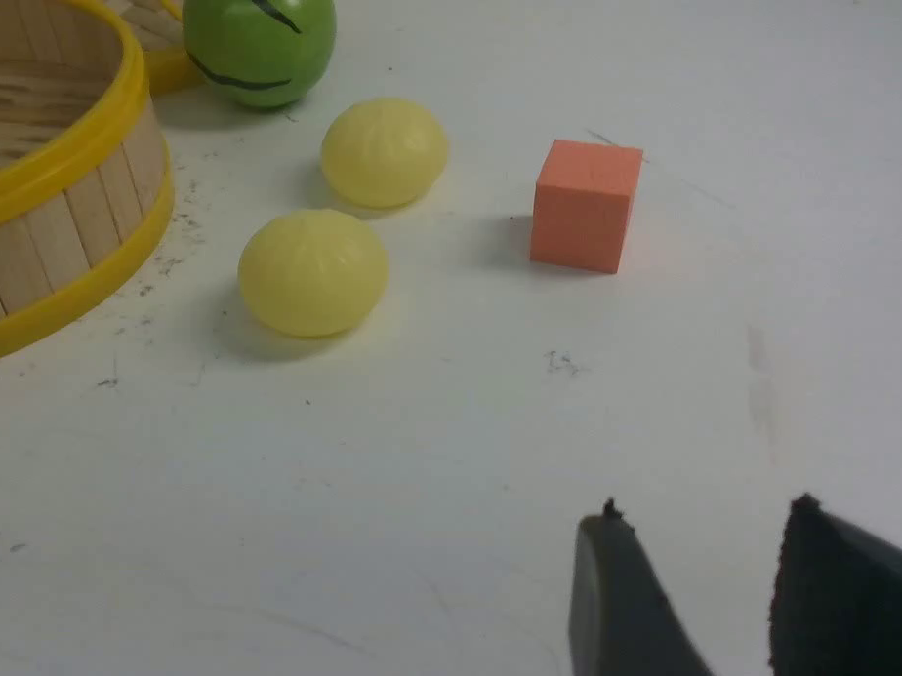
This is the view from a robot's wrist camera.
**Question:** To grasp the matte orange cube, what opening width is needed?
**Answer:** 3 centimetres

**Question:** depth from camera for the basket near (19, 133)
**Answer:** 40 centimetres

